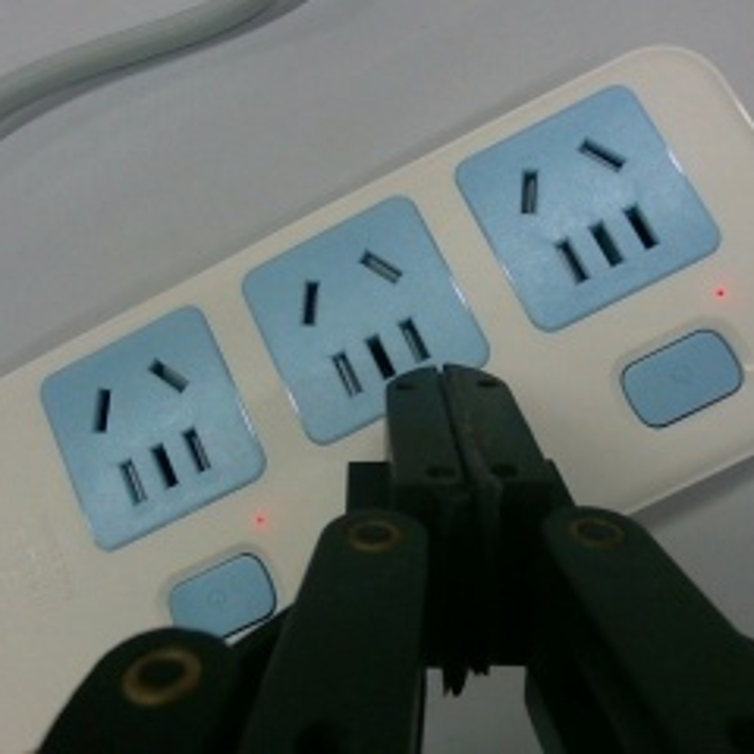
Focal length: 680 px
Query: Does the blue switch button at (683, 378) need moving right or left to be centred horizontally in the frame?
Result: left
Query: Tell me: right or left, which way does the power strip have to move to be centred across the width of the photo?
Result: left
Query: To bring the blue switch button over to the power strip, does the robot need to move it down or up in the image?
Result: up
